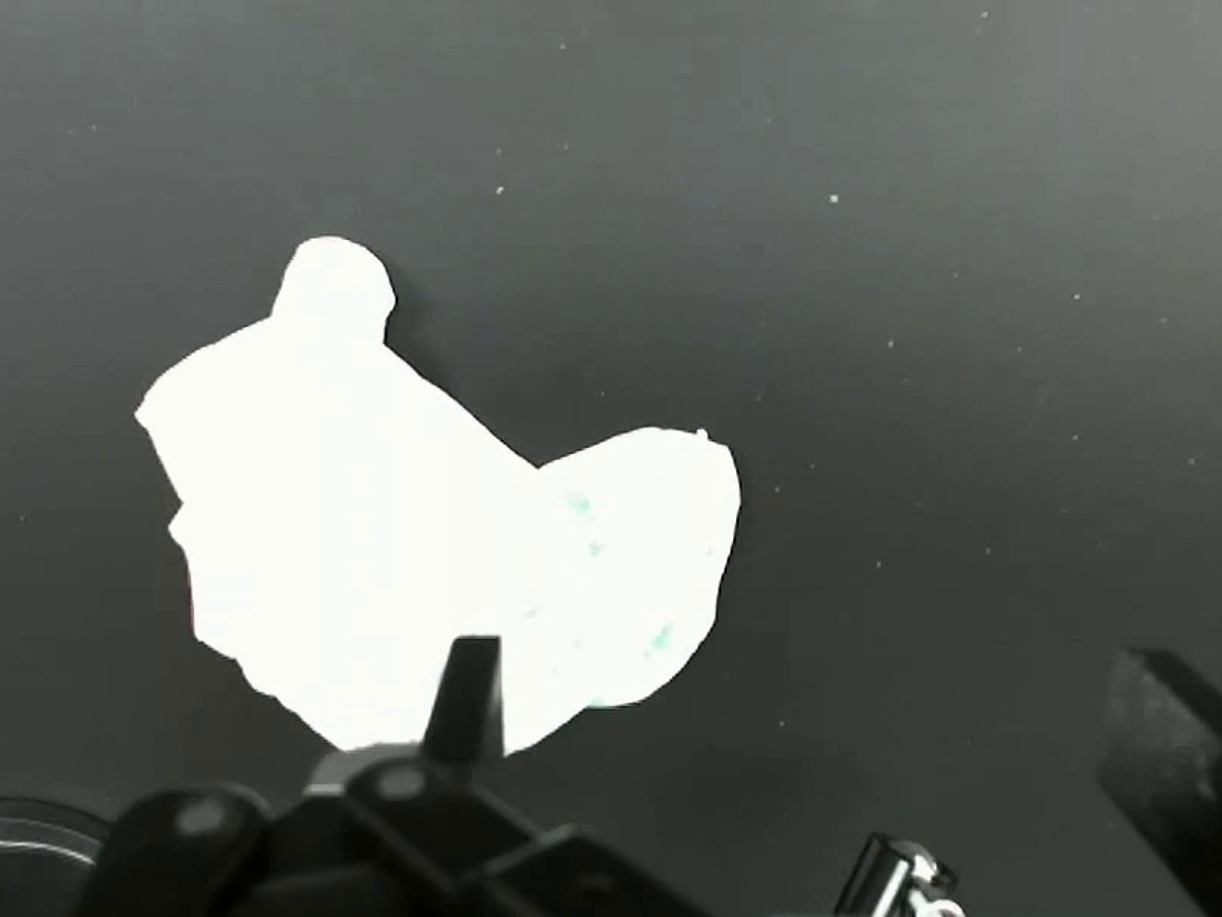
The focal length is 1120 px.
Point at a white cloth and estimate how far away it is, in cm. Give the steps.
Location: (396, 521)
Opposite edges: (150, 389), (675, 673)
Size in the image = sqrt((675 - 150)^2 + (673 - 389)^2) = 597 px
Real size ≈ 24.4 cm
Distance = focal length * real size / size in the image = 1120 * 24.4 / 597 = 45.8 cm
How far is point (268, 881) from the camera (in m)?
0.108
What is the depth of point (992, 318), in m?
0.429
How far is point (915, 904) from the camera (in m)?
0.357
